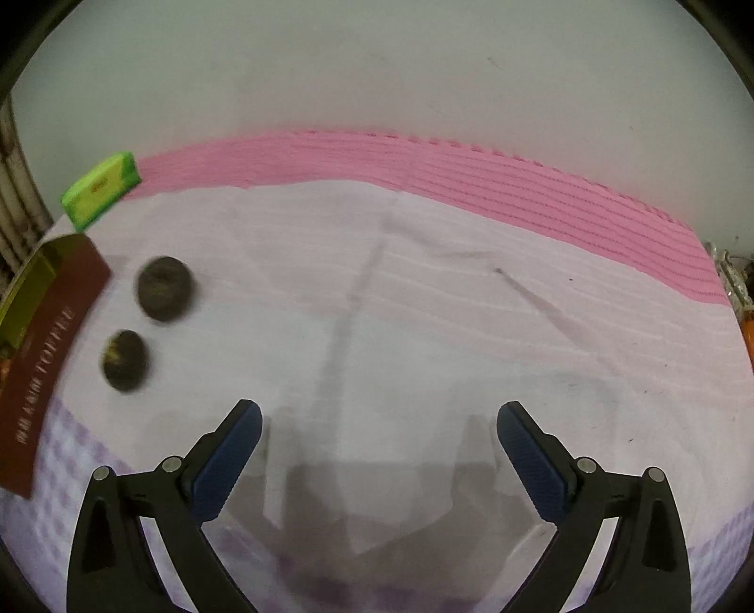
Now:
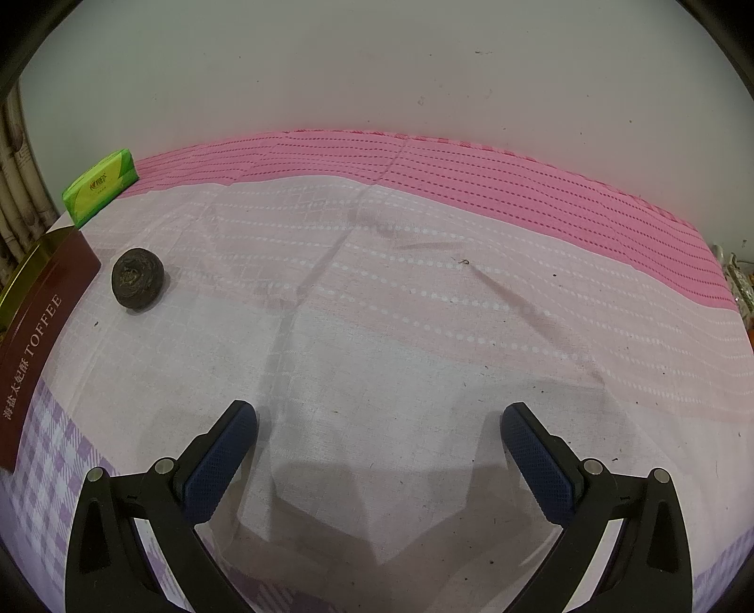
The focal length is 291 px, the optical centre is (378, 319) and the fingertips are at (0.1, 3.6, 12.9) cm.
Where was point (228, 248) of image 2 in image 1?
[261, 255]
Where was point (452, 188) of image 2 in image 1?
[471, 195]
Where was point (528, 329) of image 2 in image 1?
[555, 330]
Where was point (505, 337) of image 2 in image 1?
[535, 338]
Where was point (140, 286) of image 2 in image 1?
[172, 296]
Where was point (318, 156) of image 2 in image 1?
[336, 159]
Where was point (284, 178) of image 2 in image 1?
[306, 182]
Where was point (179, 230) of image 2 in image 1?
[201, 236]
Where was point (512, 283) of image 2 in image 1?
[538, 289]
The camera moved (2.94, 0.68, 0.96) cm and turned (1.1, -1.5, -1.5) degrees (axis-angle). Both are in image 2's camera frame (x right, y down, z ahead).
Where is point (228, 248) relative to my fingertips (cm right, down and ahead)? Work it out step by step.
Same point in image 1: (261, 255)
Lens distortion: too large to triangulate
Estimated depth ≈ 17.7 cm
Right of the camera ≈ -10.3 cm
Down from the camera ≈ -4.9 cm
Offset = (right, down, depth) - fingertips = (-10.3, -4.9, 17.7) - (0.1, 3.6, 12.9) = (-10.4, -8.5, 4.8) cm
Between the fingers? no
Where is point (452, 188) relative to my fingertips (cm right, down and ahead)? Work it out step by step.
Same point in image 1: (471, 195)
Lens distortion: too large to triangulate
Estimated depth ≈ 21.7 cm
Right of the camera ≈ 6.0 cm
Down from the camera ≈ -10.8 cm
Offset = (right, down, depth) - fingertips = (6.0, -10.8, 21.7) - (0.1, 3.6, 12.9) = (5.9, -14.4, 8.8) cm
Between the fingers? no
